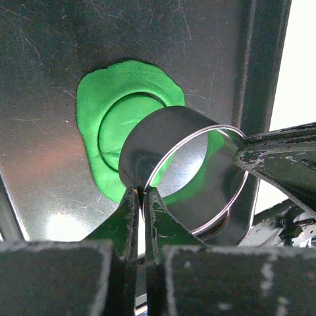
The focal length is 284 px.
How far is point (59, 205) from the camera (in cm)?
22.8
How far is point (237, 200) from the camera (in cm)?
31.8
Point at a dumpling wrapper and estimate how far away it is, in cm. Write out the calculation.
Location: (120, 125)
Opposite edges: (88, 158), (151, 65)
Size in pixels = sqrt((151 - 88)**2 + (158 - 65)**2) = 112 px
Real size ~ 8.4 cm
Distance from the camera = focal length * real size / size in pixels = 284 * 8.4 / 112 = 21.3 cm
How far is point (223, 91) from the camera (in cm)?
24.9
